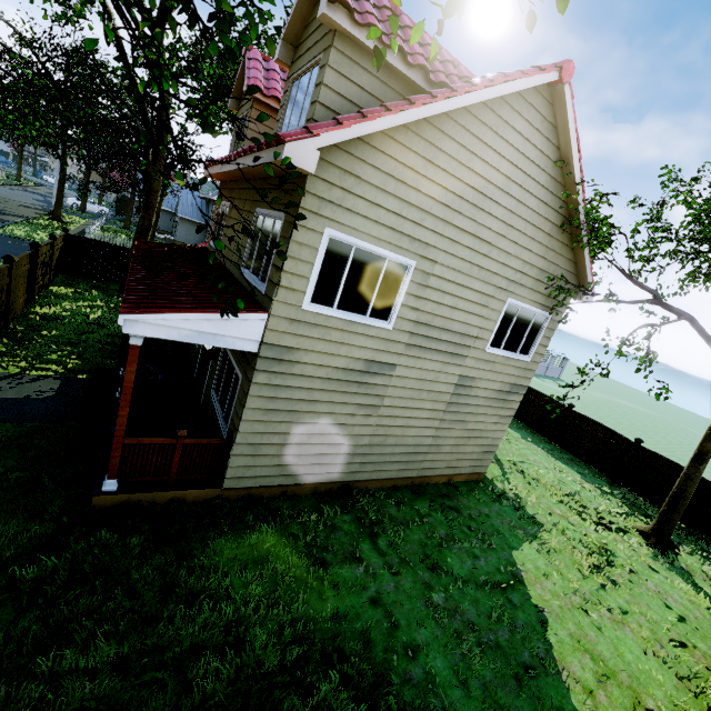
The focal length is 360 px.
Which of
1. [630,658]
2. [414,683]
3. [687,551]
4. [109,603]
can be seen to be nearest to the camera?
[109,603]

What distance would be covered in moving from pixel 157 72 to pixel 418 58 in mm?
3924

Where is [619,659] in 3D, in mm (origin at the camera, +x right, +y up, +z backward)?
(4766, -5489, -6422)

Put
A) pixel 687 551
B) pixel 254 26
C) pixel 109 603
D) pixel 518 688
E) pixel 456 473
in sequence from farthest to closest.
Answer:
pixel 687 551
pixel 456 473
pixel 518 688
pixel 109 603
pixel 254 26

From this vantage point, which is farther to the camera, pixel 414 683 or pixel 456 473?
pixel 456 473

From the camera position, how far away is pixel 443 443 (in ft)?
31.2

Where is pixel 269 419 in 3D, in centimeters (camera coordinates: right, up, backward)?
(-161, -119, -665)

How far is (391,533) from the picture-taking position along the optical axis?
755 centimetres

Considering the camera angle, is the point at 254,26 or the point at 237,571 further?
the point at 237,571

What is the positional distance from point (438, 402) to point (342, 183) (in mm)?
5474

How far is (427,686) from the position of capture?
493cm

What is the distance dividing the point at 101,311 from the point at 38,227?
1999 centimetres

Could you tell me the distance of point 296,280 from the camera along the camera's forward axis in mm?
5871

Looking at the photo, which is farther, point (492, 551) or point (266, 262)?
point (492, 551)

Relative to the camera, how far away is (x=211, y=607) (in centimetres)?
477

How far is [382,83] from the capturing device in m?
5.77

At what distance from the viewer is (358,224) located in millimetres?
6004

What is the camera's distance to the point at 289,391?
663 centimetres

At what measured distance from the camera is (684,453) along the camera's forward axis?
24.7 meters

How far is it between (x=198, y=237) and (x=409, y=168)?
140ft

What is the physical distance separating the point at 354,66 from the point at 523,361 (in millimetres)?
7859

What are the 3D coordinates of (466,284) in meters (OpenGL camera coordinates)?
(2.39, 1.52, -7.68)

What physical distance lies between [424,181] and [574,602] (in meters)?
8.95
